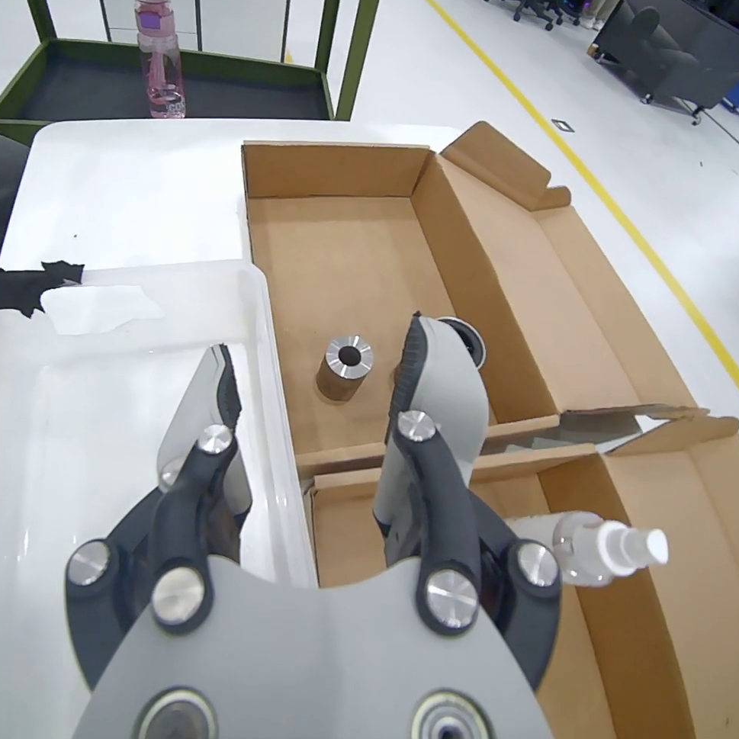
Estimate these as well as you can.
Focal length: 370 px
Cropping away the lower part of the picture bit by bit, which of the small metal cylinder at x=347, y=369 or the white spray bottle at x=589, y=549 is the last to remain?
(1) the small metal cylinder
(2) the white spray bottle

1

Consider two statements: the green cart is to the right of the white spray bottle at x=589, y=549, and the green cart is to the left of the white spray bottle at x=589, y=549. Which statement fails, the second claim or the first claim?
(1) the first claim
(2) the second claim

1

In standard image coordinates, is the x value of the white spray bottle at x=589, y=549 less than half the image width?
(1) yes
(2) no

2

